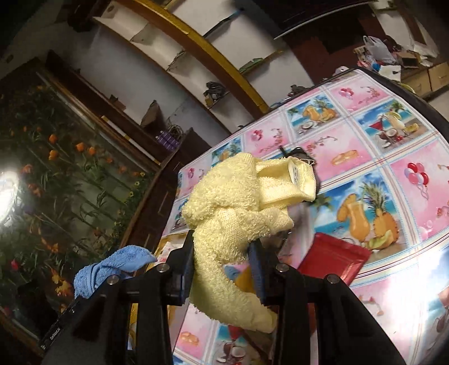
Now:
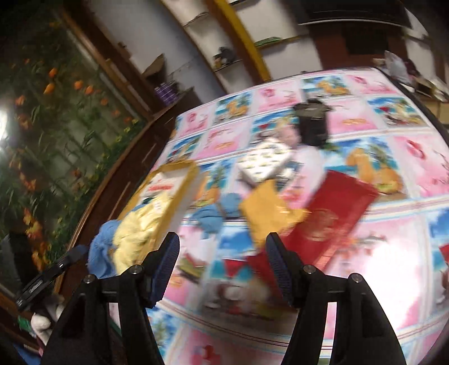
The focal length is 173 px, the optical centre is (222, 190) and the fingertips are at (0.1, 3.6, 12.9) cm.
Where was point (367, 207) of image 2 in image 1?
[357, 272]
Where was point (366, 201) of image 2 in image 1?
[355, 268]
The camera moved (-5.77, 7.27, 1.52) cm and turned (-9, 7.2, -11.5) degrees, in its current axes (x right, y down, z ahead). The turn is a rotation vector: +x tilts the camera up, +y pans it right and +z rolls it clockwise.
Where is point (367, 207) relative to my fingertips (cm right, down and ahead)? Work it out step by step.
Match in image 1: (357, 272)
Lens distortion: too large to triangulate
Depth ≈ 13.4 cm
Right of the camera ≈ 15.3 cm
Down from the camera ≈ 1.8 cm
From the fingertips = (right, down, depth) − fingertips = (15.3, 1.8, 13.4) − (0.1, 3.6, 12.9) = (15.2, -1.8, 0.5) cm
Between the fingers? no
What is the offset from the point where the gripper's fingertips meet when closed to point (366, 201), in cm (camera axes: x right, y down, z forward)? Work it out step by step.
Match in image 1: (355, 268)
Lens distortion: too large to triangulate
Depth ≈ 13.8 cm
Right of the camera ≈ 15.5 cm
Down from the camera ≈ 1.2 cm
From the fingertips = (right, down, depth) − fingertips = (15.5, 1.2, 13.8) − (0.1, 3.6, 12.9) = (15.4, -2.4, 0.9) cm
Between the fingers? no
